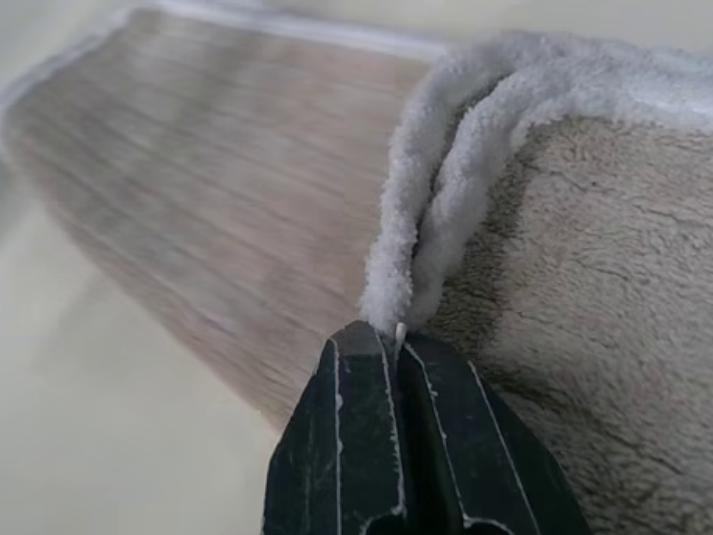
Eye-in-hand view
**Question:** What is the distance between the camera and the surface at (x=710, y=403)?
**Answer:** around 88 millimetres

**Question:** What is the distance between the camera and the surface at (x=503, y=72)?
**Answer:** around 118 millimetres

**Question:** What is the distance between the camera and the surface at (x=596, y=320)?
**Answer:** around 101 millimetres

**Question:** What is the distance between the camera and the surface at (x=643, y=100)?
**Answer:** around 114 millimetres

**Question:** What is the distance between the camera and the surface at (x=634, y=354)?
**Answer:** around 96 millimetres

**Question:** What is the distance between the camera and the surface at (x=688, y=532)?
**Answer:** around 82 millimetres

